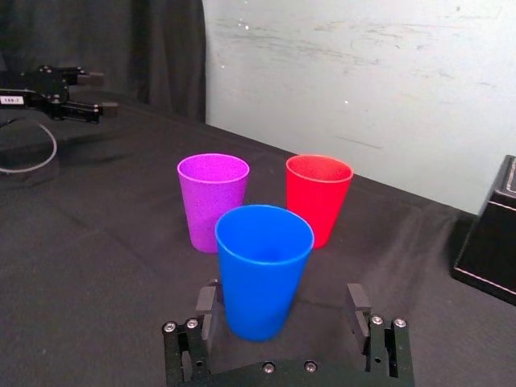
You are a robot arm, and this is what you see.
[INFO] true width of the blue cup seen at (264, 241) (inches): 2
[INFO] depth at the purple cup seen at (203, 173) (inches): 12
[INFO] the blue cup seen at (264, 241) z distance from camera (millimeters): 244
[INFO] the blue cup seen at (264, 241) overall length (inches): 4
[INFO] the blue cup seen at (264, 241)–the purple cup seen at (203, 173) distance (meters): 0.11
